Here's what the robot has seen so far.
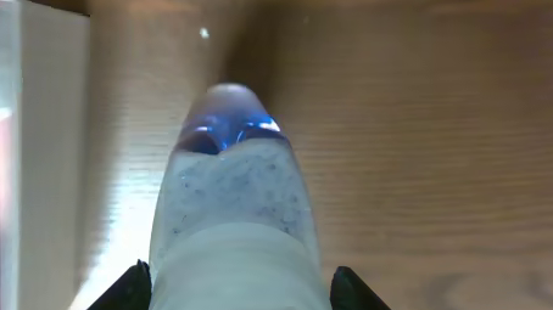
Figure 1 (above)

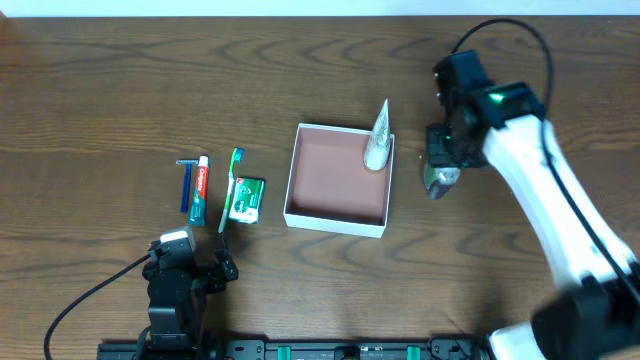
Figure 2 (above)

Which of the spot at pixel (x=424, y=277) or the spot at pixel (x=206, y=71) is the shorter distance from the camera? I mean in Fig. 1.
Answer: Should be the spot at pixel (x=206, y=71).
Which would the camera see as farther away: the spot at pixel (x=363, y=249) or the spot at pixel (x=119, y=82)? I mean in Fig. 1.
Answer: I think the spot at pixel (x=363, y=249).
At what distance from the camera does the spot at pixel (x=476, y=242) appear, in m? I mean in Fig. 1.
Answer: Looks like 0.295 metres.
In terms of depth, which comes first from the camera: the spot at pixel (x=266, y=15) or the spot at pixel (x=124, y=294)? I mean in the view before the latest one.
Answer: Going with the spot at pixel (x=124, y=294).
